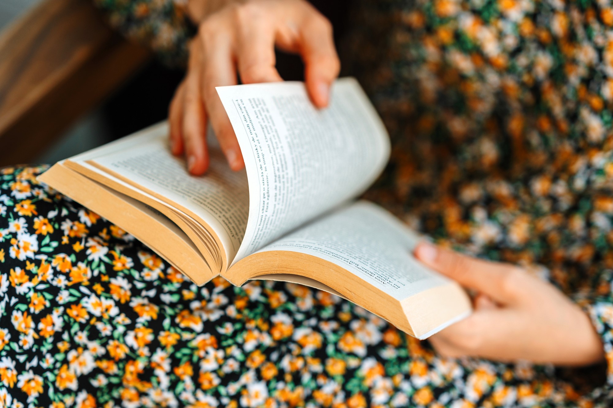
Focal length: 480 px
Give me the longest visible dimension of the open book. Roughly is fine. -> 22 centimeters
